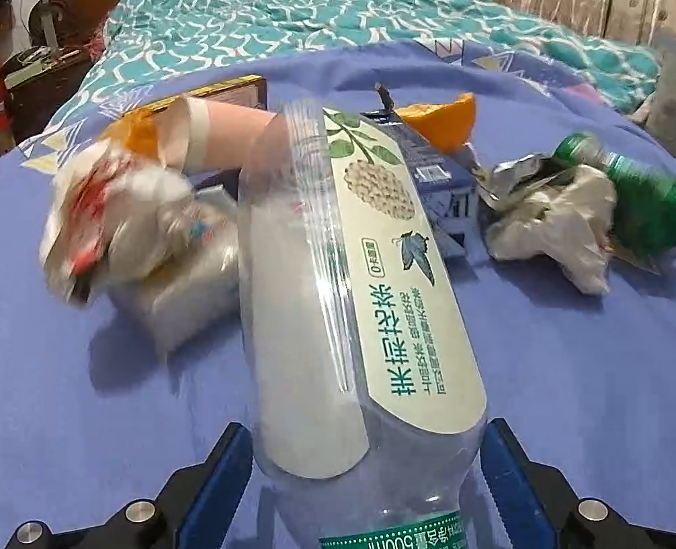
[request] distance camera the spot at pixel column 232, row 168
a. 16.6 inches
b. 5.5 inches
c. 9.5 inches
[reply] c.
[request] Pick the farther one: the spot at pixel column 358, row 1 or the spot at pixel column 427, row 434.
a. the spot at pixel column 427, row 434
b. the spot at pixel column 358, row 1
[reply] b.
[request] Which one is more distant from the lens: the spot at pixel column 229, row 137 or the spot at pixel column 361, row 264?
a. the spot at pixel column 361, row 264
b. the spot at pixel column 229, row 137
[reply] b.
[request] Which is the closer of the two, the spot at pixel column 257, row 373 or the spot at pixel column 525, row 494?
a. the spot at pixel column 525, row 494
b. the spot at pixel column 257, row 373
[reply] a.
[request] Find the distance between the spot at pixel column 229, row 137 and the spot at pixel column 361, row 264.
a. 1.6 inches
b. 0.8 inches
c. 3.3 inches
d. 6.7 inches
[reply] d.
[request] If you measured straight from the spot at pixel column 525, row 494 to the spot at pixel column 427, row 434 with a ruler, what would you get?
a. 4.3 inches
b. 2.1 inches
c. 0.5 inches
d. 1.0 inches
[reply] d.
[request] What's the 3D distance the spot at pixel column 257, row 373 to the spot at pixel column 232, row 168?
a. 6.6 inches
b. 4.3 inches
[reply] a.
